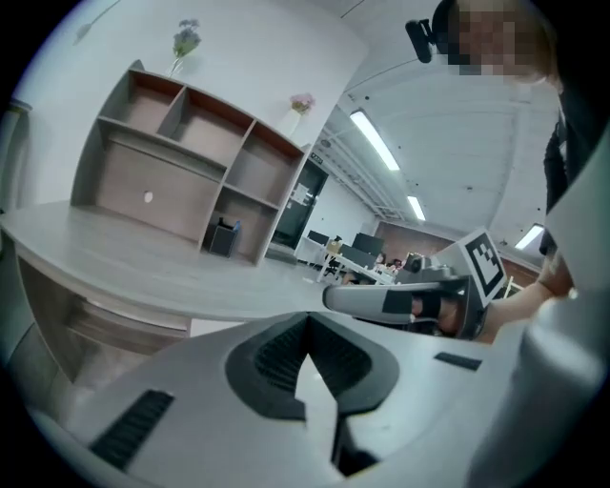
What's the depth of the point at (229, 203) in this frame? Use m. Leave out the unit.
0.382
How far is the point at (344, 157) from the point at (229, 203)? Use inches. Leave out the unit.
75.1
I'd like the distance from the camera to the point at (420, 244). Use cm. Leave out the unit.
266.2
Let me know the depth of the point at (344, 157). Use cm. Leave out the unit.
176.7
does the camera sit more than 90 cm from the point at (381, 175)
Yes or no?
yes
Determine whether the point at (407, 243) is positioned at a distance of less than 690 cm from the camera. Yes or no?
yes
